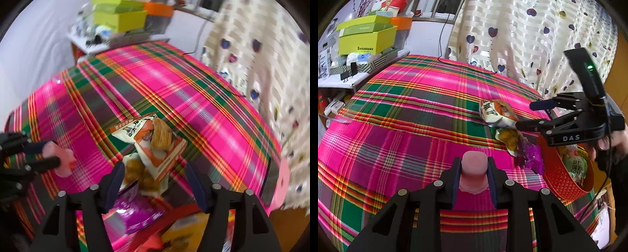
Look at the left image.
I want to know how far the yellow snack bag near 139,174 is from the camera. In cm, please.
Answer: 15.9 cm.
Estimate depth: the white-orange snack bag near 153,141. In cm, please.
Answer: 15.4 cm.
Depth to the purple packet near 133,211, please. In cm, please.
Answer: 12.4 cm.
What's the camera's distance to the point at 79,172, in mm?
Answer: 158 mm.
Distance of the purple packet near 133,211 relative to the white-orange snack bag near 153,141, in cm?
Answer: 9.5 cm.
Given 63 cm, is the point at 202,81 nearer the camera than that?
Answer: Yes.
